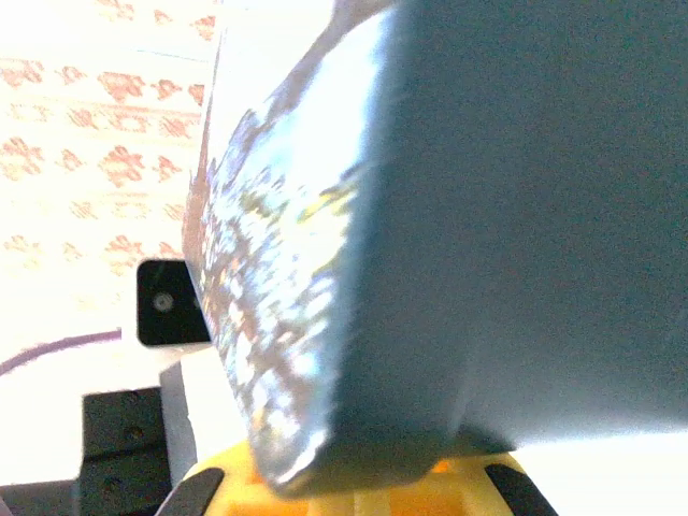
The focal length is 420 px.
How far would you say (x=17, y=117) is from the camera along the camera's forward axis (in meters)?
0.610

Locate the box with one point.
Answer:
[484, 215]

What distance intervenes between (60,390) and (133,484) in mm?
584

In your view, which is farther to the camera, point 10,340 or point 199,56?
point 199,56

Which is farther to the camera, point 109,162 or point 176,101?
point 176,101

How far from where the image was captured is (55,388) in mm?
606

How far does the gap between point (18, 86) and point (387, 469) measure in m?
0.791

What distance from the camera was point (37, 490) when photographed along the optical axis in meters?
0.192

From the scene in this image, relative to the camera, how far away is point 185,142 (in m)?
0.704

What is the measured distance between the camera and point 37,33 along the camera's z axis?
1.980 ft

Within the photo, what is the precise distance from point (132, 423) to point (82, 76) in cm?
68.2

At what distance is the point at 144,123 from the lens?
2.231ft

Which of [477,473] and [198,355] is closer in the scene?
[477,473]

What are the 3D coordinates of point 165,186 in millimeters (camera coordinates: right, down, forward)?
(-299, -117, 687)

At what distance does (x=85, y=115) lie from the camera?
25.40 inches

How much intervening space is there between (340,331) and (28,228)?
0.725 metres

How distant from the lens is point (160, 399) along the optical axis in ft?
0.555

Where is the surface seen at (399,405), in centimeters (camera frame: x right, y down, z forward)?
(0.7, 2.0, 5.7)
